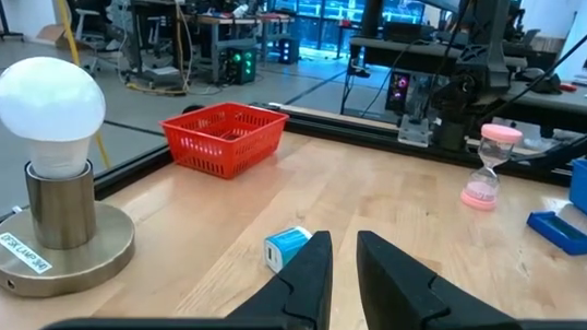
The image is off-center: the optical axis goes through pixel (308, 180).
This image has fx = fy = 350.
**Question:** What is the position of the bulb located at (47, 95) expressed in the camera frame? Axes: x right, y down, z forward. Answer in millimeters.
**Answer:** [-155, -50, 207]

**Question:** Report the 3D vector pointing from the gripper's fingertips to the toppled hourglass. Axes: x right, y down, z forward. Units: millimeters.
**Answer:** [210, -69, 294]

